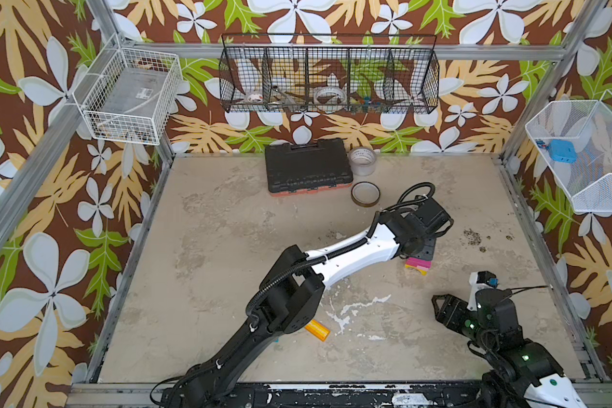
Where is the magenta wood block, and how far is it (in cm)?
(425, 265), 91.4 cm
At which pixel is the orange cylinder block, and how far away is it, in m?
(320, 332), 0.846 m
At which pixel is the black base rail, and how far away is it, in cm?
(391, 404), 76.4 cm
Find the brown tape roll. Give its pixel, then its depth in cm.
(364, 194), 111.1 cm
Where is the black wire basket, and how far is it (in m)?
(325, 73), 0.987 m
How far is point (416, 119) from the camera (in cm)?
116.0
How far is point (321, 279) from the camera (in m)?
0.558
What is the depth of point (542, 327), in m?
0.865
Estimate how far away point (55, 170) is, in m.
0.727
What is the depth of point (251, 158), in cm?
123.1
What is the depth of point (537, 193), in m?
1.107
